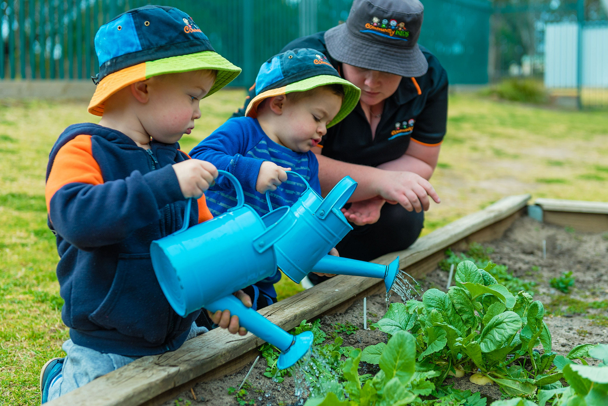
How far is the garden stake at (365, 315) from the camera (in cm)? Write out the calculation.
Edge pixels: (364, 297), (365, 329)
Physical span ≈ 12.5 cm
Apparent span = √((365 − 364)² + (329 − 297)²) = 32 px
Focal length ≈ 530 px
Distance = focal length × physical span ÷ apparent span = 530 × 12.5 ÷ 32 = 207.0 cm
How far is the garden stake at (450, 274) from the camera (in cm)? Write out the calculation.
Edge pixels: (453, 263), (447, 289)
Physical span ≈ 13.2 cm
Apparent span = √((453 − 447)² + (289 − 263)²) = 27 px
Distance = focal length × physical span ÷ apparent span = 530 × 13.2 ÷ 27 = 259.1 cm
